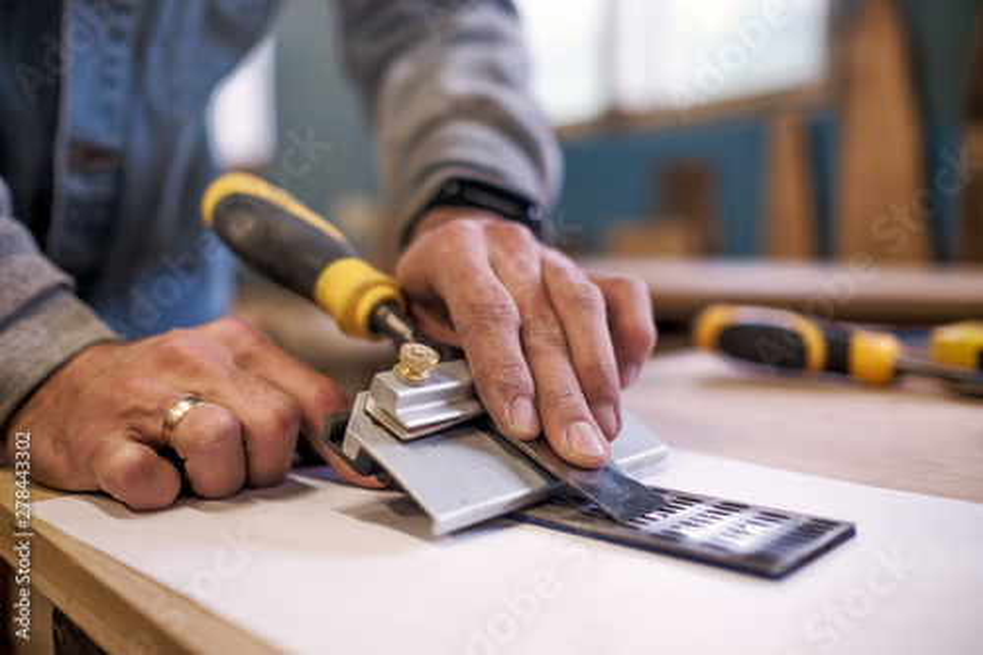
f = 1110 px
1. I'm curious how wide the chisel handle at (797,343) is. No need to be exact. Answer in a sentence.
I'd put it at 3 centimeters.
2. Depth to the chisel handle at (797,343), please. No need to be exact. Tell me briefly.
About 66 centimeters.
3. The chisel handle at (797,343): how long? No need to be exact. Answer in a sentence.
That's around 12 centimeters.
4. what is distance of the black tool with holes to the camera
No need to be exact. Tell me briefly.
40 centimeters.
